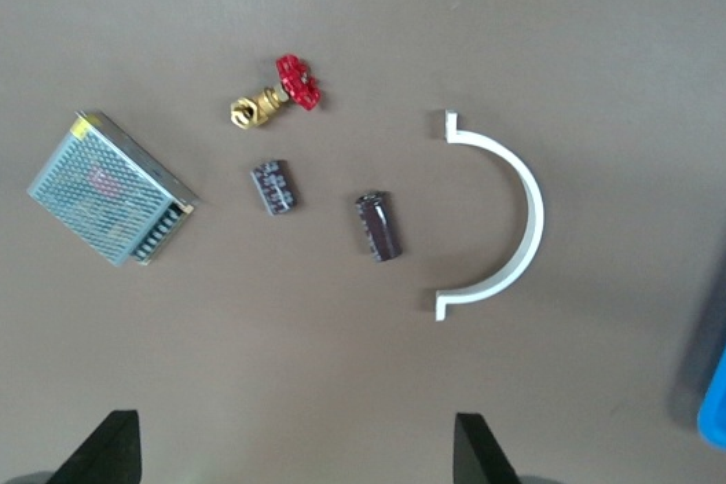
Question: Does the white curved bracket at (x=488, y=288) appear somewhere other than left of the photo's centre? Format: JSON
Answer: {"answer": "yes"}

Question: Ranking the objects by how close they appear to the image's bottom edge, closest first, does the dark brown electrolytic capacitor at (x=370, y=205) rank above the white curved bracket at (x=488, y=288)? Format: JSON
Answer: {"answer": "no"}

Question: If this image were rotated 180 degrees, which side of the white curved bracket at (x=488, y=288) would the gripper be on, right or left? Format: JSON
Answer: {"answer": "right"}

